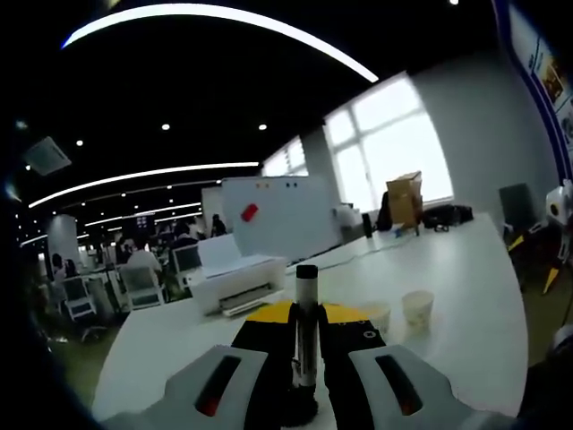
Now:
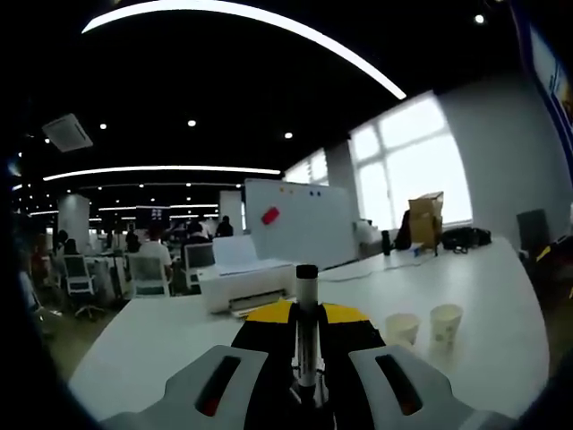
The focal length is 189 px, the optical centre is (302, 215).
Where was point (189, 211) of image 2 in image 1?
[173, 213]
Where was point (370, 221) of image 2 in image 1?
[351, 204]
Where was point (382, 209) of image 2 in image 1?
[362, 191]
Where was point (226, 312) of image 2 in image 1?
[218, 312]
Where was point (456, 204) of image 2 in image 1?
[435, 182]
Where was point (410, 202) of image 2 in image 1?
[388, 183]
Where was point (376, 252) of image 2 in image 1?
[359, 234]
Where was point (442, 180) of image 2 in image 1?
[420, 159]
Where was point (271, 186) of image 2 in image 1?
[247, 183]
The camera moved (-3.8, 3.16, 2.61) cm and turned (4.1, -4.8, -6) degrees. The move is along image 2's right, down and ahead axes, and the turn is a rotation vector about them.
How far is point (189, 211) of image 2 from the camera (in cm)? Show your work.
In image 1: (173, 213)
Lens distortion: too large to triangulate
Estimated depth ≈ 473.8 cm
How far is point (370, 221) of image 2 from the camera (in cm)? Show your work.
In image 1: (351, 204)
Lens distortion: small
With the camera's turn undone = (351, 204) rotated by (-4.1, 4.8, 6) degrees = (368, 224)
Parallax in y = 224 - 221 = 3 px, too small to triangulate
Estimated depth ≈ 254.3 cm
